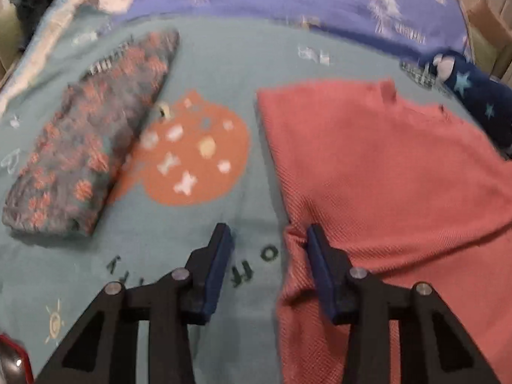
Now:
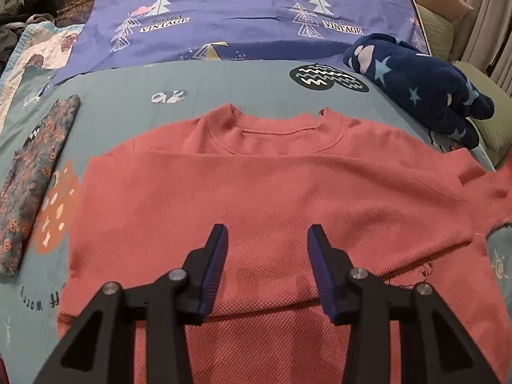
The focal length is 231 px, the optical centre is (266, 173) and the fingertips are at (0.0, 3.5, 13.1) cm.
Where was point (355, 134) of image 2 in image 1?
[466, 131]
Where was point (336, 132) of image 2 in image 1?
[455, 125]
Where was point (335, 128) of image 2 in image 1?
[453, 121]
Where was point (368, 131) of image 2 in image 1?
[471, 130]
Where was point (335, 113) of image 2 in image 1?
[448, 110]
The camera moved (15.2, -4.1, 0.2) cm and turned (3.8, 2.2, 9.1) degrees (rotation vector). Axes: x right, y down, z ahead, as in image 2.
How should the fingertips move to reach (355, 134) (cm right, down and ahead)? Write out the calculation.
Match in image 1: (466, 131)
Lens distortion: too large to triangulate
Estimated depth ≈ 22.8 cm
Right of the camera ≈ 9.5 cm
Down from the camera ≈ -4.1 cm
From the fingertips = (right, down, depth) − fingertips = (9.5, -4.1, 22.8) − (0.0, 3.5, 13.1) = (9.5, -7.6, 9.7) cm
Between the fingers? no
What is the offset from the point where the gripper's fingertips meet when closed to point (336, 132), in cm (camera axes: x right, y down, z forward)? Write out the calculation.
Match in image 1: (455, 125)
Lens distortion: too large to triangulate
Estimated depth ≈ 22.7 cm
Right of the camera ≈ 7.2 cm
Down from the camera ≈ -4.3 cm
From the fingertips = (right, down, depth) − fingertips = (7.2, -4.3, 22.7) − (0.0, 3.5, 13.1) = (7.2, -7.8, 9.6) cm
Between the fingers? no
